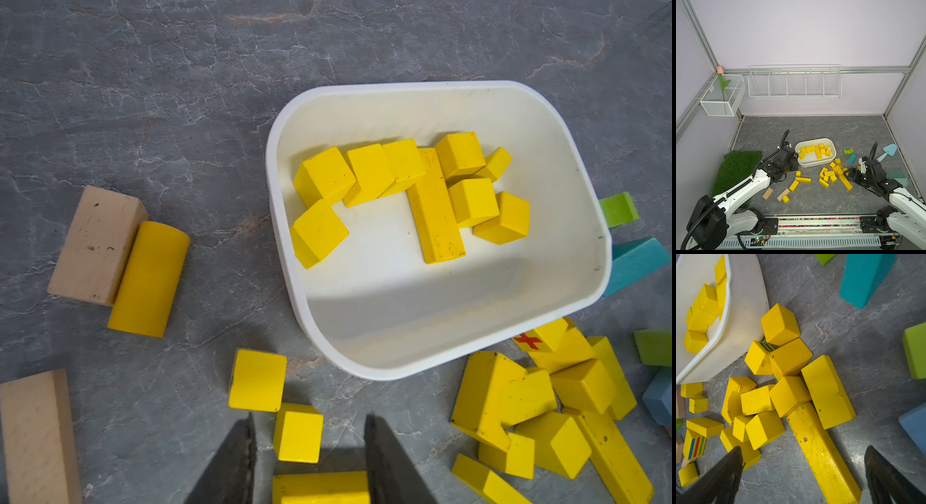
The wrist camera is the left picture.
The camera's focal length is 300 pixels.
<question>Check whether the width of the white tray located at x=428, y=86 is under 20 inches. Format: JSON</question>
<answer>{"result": true}</answer>
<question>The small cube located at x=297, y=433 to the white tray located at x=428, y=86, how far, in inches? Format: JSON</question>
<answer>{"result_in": 8.9}</answer>
